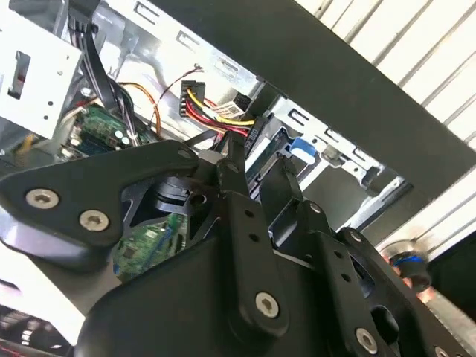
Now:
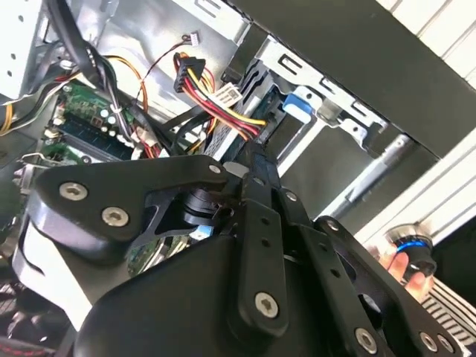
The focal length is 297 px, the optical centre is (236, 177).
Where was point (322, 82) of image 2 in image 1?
[327, 132]
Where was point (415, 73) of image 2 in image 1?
[410, 127]
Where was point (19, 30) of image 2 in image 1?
[57, 82]
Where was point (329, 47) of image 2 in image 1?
[334, 104]
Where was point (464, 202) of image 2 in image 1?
[460, 221]
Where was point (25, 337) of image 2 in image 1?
[40, 345]
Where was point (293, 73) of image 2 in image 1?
[301, 124]
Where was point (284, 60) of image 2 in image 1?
[293, 113]
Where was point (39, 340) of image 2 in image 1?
[51, 347]
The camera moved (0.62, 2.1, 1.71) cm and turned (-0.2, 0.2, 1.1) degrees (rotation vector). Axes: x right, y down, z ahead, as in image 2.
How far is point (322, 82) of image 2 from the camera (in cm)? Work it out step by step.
Match in image 1: (327, 132)
Lens distortion: small
Without the rotation = (327, 132) rotated by (0.2, -0.2, -1.1) degrees = (325, 129)
Disparity in y = 129 - 82 = 47 px
Pixels from centre = 129 - 177 = -48 px
Depth = (focal length * move down - pixels from centre * move ahead) / disparity = (297 * 2.1 - (-48) * 1.71) / 47 = (623.7 - (-82.08)) / 47 = 705.78 / 47 = 15.0 cm
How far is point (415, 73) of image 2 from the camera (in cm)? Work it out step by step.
Match in image 1: (410, 127)
Lens distortion: small
Without the rotation = (410, 127) rotated by (0.2, -0.2, -1.1) degrees = (408, 123)
Disparity in y = 123 - 73 = 50 px
Pixels from centre = 123 - 177 = -54 px
Depth = (focal length * move down - pixels from centre * move ahead) / disparity = (297 * 2.1 - (-54) * 1.71) / 50 = (623.7 - (-92.34)) / 50 = 716.04 / 50 = 14.3 cm
